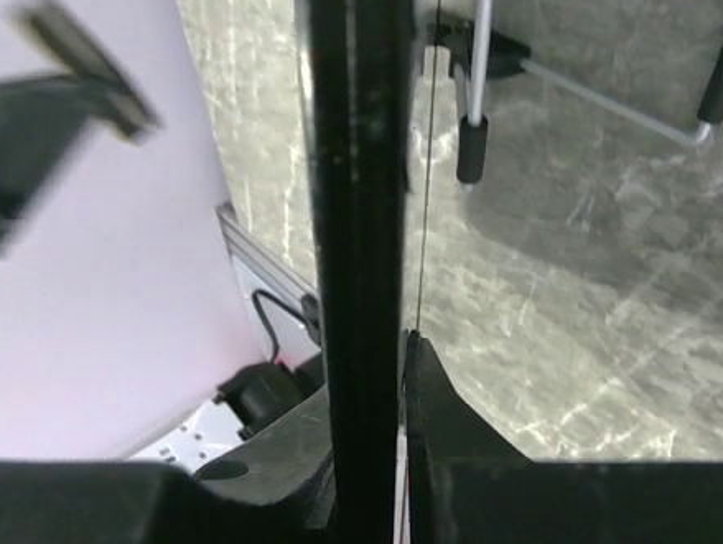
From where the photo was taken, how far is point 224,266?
90.7cm

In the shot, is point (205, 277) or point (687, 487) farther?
point (205, 277)

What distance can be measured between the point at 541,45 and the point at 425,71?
9.0 centimetres

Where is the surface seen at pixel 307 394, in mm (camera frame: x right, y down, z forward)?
(-53, 122, 654)

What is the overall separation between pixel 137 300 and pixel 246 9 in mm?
442

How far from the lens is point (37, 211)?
72.2cm

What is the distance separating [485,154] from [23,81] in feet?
0.786

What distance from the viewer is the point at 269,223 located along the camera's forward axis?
741mm

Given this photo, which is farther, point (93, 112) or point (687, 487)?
point (93, 112)

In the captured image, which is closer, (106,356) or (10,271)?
(10,271)

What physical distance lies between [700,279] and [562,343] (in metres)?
0.122

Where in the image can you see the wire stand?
[615, 104]

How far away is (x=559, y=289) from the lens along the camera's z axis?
0.384 m

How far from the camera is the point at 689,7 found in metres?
0.241

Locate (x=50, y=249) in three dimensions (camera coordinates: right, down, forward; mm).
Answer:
(-346, -25, 752)

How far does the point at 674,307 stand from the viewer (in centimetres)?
31.6

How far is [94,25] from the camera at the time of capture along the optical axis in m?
0.657

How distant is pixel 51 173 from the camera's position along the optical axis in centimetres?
31.6
